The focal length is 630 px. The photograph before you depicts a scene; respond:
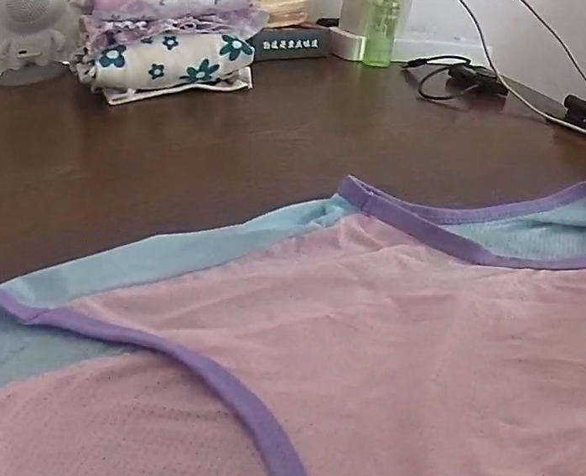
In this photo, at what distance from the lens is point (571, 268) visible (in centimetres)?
32.5

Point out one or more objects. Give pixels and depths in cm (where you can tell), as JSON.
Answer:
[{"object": "dark wooden table", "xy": [74, 176], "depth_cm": 39.6}, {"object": "green bottle", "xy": [380, 25], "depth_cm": 70.0}, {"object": "pink mesh garment", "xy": [427, 377]}, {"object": "white speaker", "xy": [28, 17], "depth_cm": 58.6}]

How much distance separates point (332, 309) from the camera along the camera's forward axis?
0.894 feet

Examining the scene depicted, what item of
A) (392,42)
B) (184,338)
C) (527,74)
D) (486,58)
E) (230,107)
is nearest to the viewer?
(184,338)

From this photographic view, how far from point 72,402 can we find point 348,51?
0.60m

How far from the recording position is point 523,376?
243mm

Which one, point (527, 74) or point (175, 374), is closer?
point (175, 374)

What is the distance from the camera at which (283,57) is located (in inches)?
27.49

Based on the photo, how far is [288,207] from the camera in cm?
34.1

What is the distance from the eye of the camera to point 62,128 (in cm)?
48.1

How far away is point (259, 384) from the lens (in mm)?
230

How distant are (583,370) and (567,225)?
6.06 inches

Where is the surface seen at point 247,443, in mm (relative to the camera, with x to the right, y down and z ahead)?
(-17, 69, 204)

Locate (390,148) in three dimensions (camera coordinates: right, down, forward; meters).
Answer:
(0.071, -0.069, 0.469)

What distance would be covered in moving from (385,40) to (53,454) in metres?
0.62

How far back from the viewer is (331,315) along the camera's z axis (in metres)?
0.27

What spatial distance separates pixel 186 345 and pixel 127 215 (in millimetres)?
129

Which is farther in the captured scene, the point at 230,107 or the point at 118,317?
the point at 230,107
